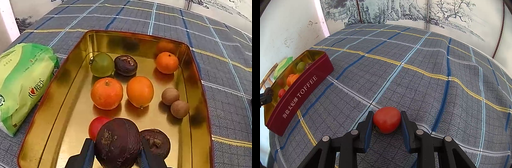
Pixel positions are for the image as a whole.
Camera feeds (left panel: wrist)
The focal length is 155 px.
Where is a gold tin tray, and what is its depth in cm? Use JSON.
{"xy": [56, 113], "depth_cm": 19.1}
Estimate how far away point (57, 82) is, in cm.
17.8
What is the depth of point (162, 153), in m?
0.15
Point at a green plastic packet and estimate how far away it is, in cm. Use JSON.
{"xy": [11, 83], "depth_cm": 16.5}
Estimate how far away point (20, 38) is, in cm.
33.7
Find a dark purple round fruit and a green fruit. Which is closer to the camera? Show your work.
Dark purple round fruit: at (117, 146), depth ≈ 10.2 cm
Green fruit: at (102, 64), depth ≈ 21.9 cm
Depths: 10.2 < 21.9
Closer to the camera: dark purple round fruit
